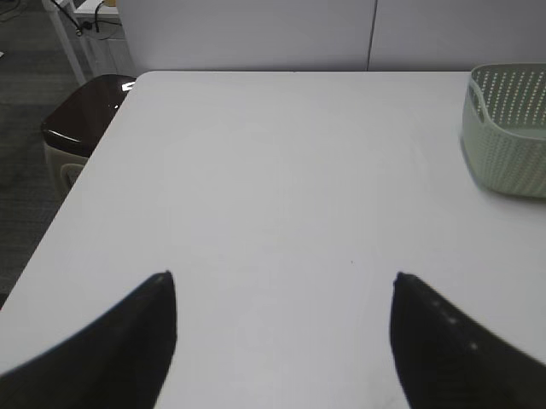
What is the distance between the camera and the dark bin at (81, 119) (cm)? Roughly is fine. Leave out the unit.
97

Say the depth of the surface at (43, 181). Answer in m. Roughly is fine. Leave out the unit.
1.54

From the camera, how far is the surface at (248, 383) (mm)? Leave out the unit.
341

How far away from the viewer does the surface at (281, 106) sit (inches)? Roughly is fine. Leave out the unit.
25

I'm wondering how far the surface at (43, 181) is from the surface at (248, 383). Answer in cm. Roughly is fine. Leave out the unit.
147

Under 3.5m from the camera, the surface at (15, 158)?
Yes.

